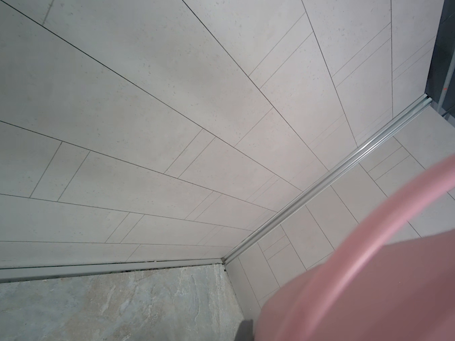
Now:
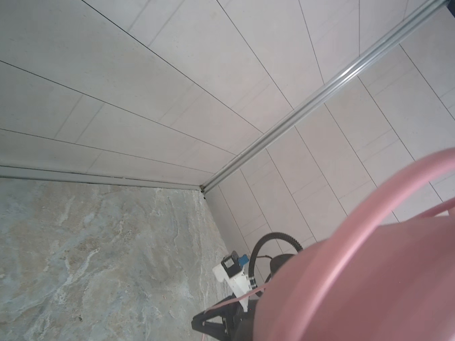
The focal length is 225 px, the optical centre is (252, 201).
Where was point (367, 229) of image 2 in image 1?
moved
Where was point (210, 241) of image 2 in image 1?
[229, 317]
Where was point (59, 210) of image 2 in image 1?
[102, 300]
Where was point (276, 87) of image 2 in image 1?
[284, 180]
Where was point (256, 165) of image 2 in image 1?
[272, 240]
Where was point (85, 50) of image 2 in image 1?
[134, 189]
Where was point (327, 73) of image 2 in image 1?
[330, 163]
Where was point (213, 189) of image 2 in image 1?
[233, 261]
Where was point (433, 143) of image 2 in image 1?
[439, 224]
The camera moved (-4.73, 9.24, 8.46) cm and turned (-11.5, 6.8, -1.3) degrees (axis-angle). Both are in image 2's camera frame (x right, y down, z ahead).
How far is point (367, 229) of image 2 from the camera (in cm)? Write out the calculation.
In image 1: it moved, so can't triangulate
Depth by eye: about 5.9 cm
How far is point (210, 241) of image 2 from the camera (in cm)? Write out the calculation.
In image 1: (229, 317)
Lens distortion: small, but non-square pixels can throw off triangulation
Depth by eye: about 80.1 cm
